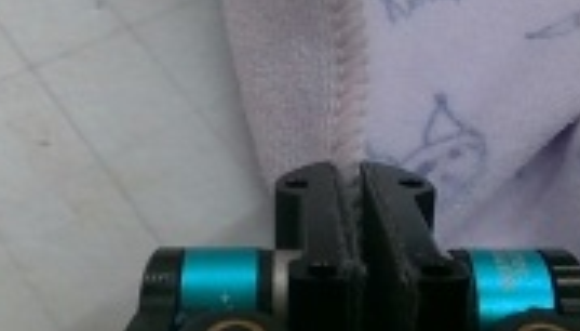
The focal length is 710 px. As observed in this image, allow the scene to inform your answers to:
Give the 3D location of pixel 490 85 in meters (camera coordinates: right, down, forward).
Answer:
(0.037, -0.015, 0.131)

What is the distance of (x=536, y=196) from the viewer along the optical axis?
124 mm

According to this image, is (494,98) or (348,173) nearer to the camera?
(348,173)

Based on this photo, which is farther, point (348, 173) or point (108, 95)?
point (108, 95)

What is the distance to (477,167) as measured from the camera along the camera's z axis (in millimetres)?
118

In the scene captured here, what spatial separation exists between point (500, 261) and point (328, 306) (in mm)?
22

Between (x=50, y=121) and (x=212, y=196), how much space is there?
0.101 ft

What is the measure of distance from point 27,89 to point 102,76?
13mm

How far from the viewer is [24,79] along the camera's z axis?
4.87 inches

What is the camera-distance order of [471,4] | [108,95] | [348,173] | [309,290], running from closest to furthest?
[309,290], [348,173], [108,95], [471,4]

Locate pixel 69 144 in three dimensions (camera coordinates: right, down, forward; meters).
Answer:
(-0.037, -0.003, 0.118)

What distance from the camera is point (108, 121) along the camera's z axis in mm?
122

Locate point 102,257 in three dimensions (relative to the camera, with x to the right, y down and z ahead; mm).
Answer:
(-29, 14, 108)

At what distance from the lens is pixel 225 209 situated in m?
0.117

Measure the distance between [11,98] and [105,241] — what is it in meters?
0.032

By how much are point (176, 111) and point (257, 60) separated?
0.063ft

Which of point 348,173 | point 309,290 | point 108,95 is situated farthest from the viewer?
point 108,95

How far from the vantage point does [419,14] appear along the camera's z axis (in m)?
0.141

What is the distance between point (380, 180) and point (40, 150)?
58mm

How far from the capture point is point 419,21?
0.140 meters

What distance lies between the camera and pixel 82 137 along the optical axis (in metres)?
0.119

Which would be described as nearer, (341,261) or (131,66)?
(341,261)

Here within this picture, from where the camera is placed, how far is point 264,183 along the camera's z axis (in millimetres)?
115
